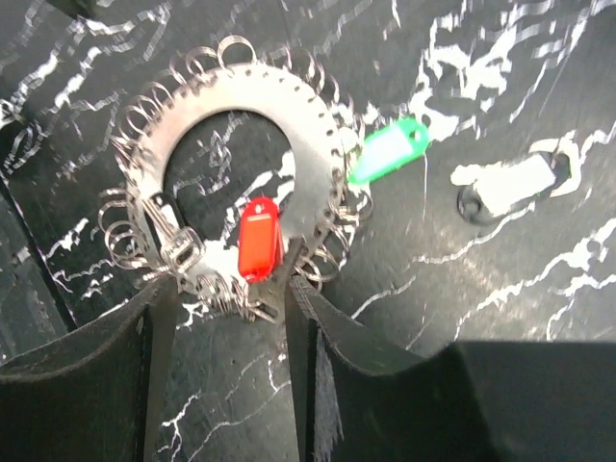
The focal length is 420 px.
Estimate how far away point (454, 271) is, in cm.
20.0
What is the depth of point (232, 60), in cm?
26.3
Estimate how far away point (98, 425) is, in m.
0.068
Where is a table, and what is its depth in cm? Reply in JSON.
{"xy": [468, 58], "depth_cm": 21.3}
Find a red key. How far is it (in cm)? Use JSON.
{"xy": [259, 252], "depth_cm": 22.0}
